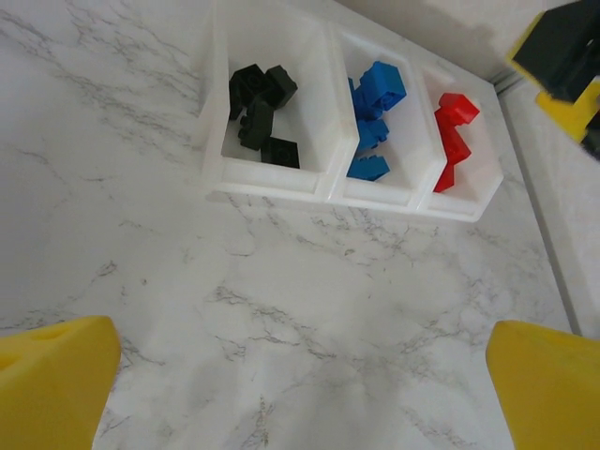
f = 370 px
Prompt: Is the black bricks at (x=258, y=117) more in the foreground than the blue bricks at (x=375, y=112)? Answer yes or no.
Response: yes

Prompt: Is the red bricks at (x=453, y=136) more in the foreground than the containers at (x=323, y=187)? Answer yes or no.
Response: no

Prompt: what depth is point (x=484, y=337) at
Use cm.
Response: about 44.5 centimeters

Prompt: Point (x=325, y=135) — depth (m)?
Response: about 0.342 meters

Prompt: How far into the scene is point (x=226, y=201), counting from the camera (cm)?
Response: about 33.1 centimeters

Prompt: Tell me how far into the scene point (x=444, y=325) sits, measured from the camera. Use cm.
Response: about 41.8 centimeters

